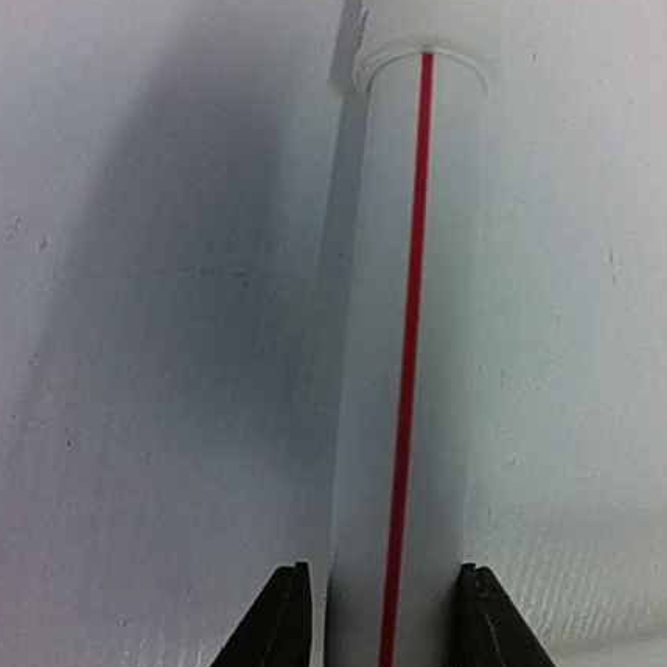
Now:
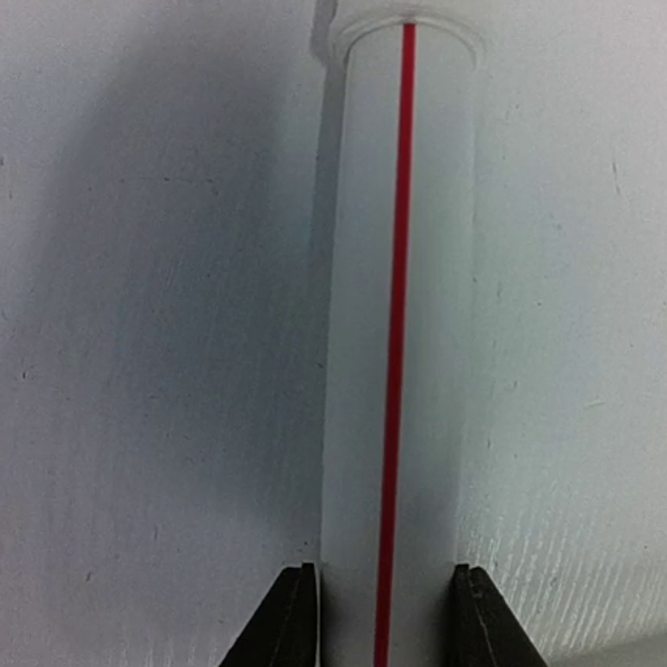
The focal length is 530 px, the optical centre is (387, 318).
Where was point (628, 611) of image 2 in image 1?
[614, 661]
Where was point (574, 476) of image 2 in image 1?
[564, 541]
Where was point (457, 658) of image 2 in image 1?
on the gripper
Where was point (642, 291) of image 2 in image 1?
[632, 372]
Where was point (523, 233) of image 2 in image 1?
[523, 324]
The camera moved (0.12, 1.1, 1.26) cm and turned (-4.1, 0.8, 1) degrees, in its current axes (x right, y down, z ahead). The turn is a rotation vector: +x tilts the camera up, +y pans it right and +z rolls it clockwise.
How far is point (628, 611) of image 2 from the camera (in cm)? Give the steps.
In image 1: (614, 661)
Lens distortion: too large to triangulate
Depth by eye ~ 11.9 cm
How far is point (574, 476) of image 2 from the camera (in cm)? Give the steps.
In image 1: (564, 541)
Lens distortion: too large to triangulate
Depth by eye ~ 11.8 cm
